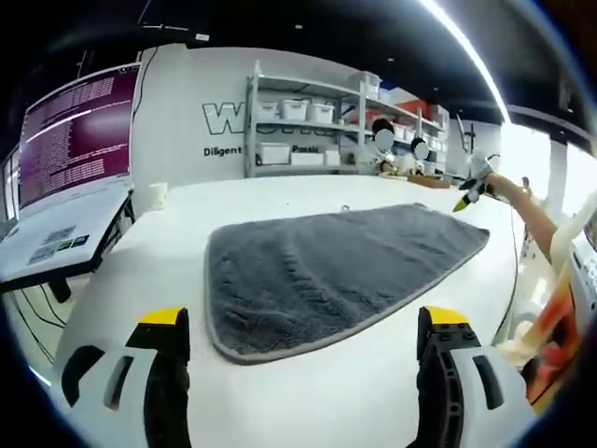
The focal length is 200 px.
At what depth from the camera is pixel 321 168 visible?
2.610m

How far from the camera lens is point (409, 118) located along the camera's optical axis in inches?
115.93

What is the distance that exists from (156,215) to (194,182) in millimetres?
2190

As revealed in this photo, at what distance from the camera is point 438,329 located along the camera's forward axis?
6.7 centimetres

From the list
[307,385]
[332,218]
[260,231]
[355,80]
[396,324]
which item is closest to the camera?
[307,385]

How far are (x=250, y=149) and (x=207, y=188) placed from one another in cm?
138.7

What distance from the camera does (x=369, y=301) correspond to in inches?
8.51

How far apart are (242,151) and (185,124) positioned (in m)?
0.928

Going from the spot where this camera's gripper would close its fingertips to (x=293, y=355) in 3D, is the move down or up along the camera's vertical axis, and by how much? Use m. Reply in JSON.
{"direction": "down", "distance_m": 0.070}

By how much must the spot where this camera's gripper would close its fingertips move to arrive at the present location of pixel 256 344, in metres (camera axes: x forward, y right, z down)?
(0.030, -0.039, 0.061)

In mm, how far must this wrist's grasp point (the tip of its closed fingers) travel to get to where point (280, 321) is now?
79

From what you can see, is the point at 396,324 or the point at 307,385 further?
the point at 396,324

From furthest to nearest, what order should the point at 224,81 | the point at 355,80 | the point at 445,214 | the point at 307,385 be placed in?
the point at 355,80
the point at 224,81
the point at 445,214
the point at 307,385

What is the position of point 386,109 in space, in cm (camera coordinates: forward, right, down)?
(273.9, 143.7, -194.1)

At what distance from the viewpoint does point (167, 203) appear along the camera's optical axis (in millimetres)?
605

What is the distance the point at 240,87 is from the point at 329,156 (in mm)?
1649

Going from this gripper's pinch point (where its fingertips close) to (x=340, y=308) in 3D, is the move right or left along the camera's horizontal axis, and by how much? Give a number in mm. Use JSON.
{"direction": "right", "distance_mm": 46}

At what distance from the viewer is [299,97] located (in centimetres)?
248.2

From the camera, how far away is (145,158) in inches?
71.91

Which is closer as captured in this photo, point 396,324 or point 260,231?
point 396,324

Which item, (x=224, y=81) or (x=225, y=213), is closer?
(x=225, y=213)

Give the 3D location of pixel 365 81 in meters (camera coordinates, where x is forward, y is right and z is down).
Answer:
(2.255, 0.928, -2.093)

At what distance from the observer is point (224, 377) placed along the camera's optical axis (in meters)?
0.122

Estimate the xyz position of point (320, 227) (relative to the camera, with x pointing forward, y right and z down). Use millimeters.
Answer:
(425, 39, 8)

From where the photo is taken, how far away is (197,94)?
194.6cm

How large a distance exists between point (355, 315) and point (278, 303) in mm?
88

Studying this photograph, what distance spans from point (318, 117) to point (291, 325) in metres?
2.459
